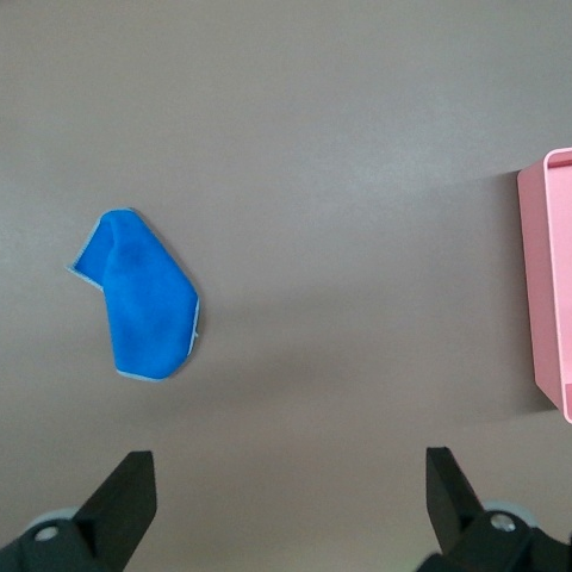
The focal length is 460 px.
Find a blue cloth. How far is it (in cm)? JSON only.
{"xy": [151, 300], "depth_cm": 62.4}
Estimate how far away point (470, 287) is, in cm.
62.3
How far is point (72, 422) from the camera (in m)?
0.669
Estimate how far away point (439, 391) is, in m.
0.644
